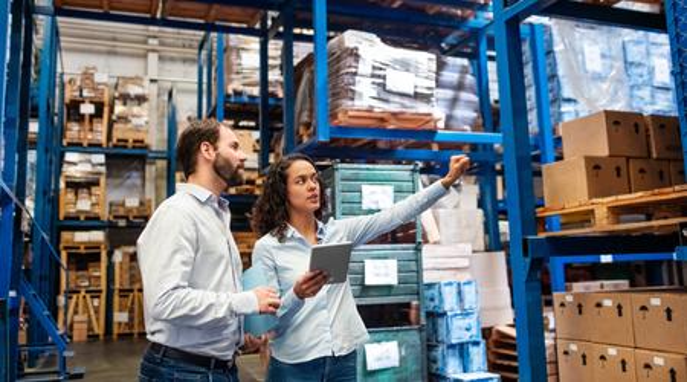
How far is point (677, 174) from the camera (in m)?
3.89
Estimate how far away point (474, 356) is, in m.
5.81
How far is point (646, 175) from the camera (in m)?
3.82
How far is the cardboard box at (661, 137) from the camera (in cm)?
392.0
